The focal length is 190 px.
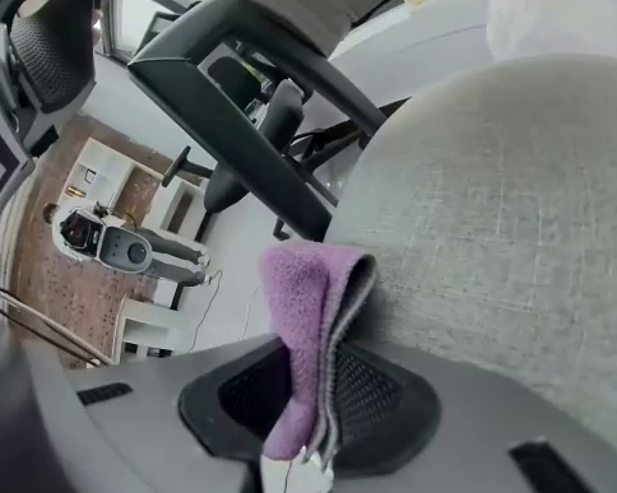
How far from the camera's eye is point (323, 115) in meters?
0.905

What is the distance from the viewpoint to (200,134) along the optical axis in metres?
0.108

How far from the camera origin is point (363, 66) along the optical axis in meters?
0.578

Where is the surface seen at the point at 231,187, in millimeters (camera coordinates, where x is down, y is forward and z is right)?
(-196, 604, -260)

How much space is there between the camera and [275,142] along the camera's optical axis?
1.661ft

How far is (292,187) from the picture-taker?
0.150 m

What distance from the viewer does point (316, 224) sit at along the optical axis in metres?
0.170

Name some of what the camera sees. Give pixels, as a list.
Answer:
- cloth (304,302)
- seat (537,212)

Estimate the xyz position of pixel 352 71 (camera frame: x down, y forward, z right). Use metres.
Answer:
(-0.730, 0.618, 0.182)

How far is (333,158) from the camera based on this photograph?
3.263 ft

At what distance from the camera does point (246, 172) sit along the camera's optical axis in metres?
0.132

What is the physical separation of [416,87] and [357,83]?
9.83 inches
